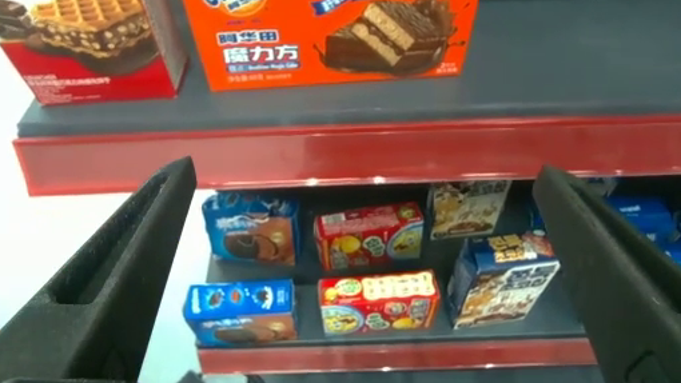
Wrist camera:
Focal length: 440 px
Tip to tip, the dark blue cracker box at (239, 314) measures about 0.13 metres.
